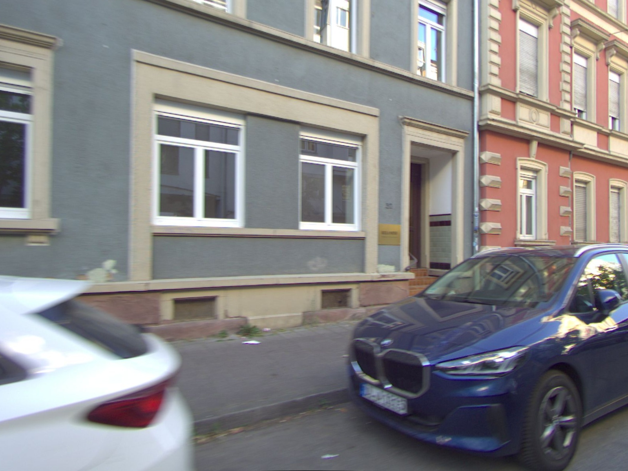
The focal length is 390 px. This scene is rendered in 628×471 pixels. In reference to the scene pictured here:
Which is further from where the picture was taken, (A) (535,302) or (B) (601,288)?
(B) (601,288)

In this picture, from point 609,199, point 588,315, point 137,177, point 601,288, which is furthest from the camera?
point 609,199

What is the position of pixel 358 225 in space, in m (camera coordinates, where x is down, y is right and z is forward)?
(-0.19, 0.88, 7.63)

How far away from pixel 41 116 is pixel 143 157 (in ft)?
4.06

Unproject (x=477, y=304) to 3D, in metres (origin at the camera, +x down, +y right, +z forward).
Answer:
(0.56, 1.37, 3.25)

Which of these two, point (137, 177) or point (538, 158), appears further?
point (538, 158)

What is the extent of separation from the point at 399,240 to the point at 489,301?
473 centimetres

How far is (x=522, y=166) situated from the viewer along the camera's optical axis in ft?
33.5

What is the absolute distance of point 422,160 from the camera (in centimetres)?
953

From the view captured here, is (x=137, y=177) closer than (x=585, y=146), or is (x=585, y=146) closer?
(x=137, y=177)

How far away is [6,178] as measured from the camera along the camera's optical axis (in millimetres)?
10186

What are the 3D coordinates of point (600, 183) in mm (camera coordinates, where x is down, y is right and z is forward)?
(-1659, 9416, 12787)

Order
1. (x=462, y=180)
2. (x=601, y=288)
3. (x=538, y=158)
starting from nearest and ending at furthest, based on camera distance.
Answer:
(x=601, y=288) → (x=462, y=180) → (x=538, y=158)

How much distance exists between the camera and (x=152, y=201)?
5.72 metres

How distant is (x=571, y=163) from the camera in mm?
11698

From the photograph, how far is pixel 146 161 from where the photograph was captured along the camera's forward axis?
5.47m

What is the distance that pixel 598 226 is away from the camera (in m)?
12.5

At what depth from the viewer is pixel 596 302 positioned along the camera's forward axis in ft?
10.4

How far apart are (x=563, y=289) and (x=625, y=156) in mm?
13193

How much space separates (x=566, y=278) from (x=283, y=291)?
4270 mm

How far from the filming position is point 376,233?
769cm

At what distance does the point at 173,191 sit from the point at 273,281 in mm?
5772

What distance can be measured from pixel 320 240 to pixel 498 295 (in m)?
3.88
